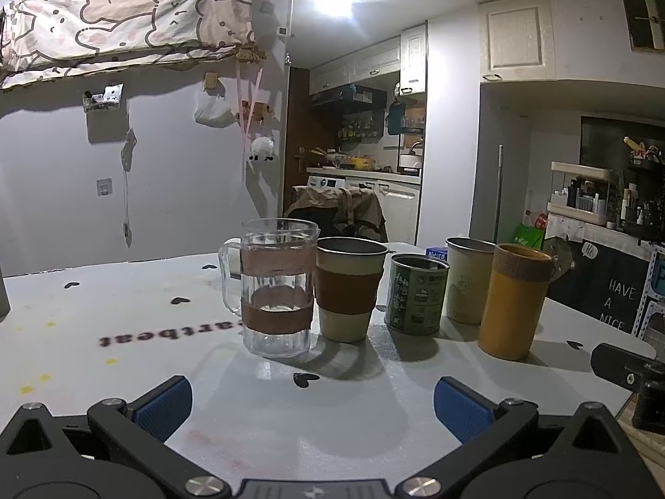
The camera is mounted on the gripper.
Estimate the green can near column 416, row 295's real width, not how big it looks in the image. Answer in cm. 6.5 cm
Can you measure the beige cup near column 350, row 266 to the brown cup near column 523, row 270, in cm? 17.8 cm
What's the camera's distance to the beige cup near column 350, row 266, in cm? 35.8 cm
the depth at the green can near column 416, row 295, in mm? 403 mm
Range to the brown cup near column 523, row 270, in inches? 12.9 in
